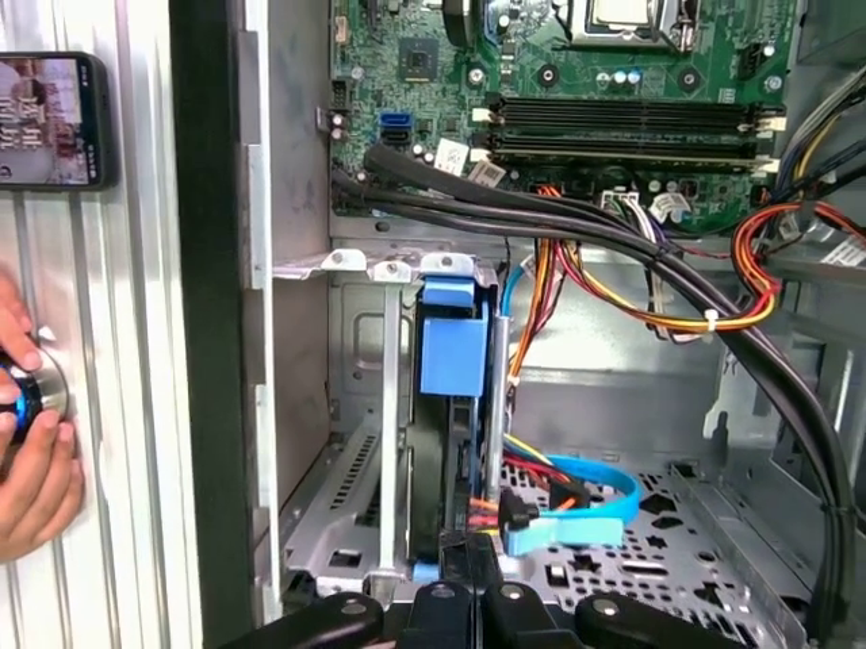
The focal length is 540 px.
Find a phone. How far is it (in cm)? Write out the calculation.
Location: (56, 111)
Edge pixels: (58, 52), (58, 189)
Apparent size = 189 - 52 = 137 px
True size ~ 8.0 cm
Distance from the camera = focal length * true size / apparent size = 540 * 8.0 / 137 = 31.5 cm
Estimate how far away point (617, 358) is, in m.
0.332
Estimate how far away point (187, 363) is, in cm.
17.0
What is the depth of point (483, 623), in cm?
11.2
